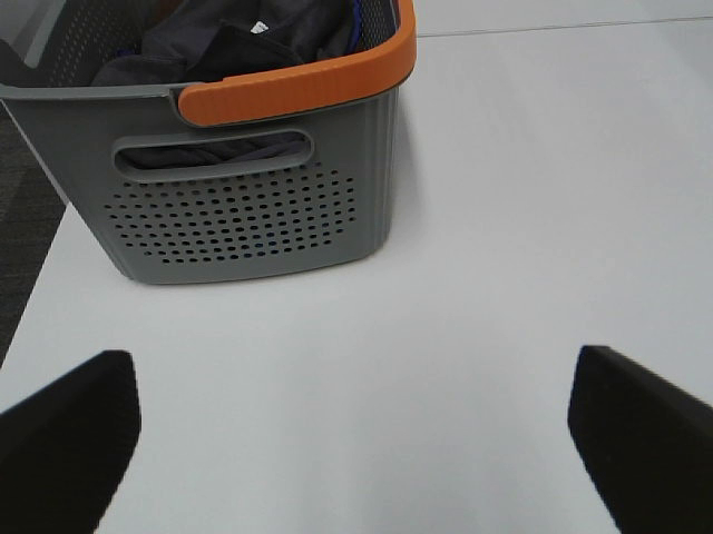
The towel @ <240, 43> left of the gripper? yes
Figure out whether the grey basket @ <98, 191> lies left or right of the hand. left
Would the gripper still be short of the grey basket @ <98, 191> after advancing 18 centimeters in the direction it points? yes
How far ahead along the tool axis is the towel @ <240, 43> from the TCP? 432 millimeters
